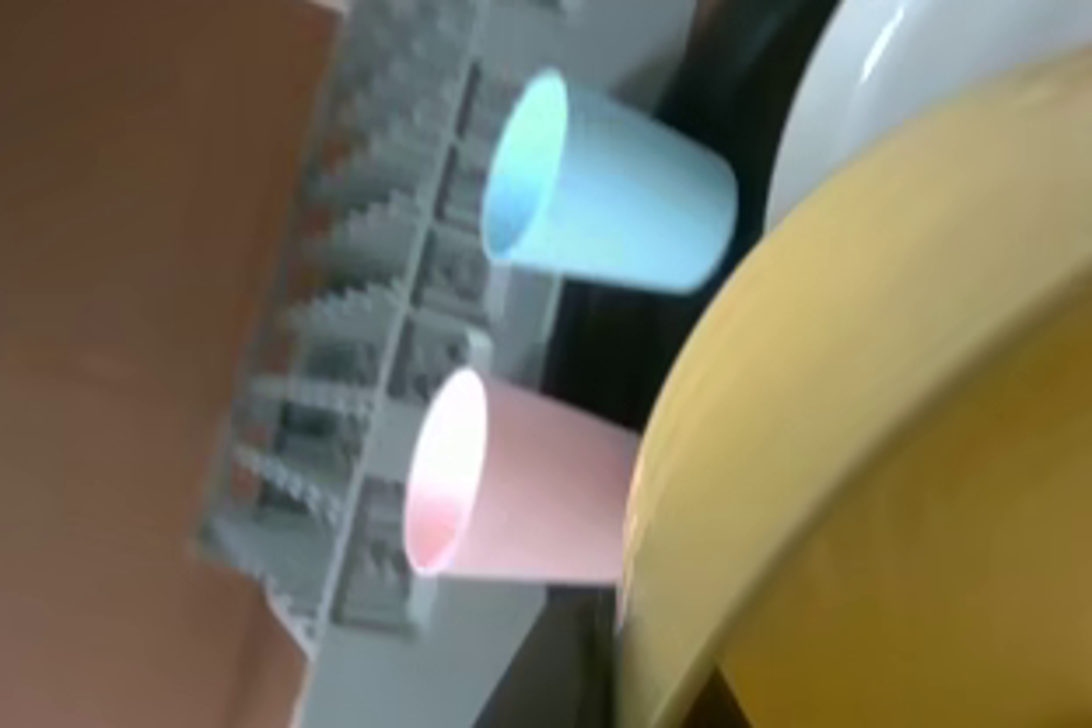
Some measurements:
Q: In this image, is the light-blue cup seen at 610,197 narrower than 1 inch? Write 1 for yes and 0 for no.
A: 0
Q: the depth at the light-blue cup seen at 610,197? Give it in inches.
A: 16.4 inches
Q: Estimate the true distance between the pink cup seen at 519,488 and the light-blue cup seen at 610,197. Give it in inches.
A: 4.3 inches
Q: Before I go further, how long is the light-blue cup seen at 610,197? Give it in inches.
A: 4.1 inches
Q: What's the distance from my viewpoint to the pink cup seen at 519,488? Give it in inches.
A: 15.6 inches
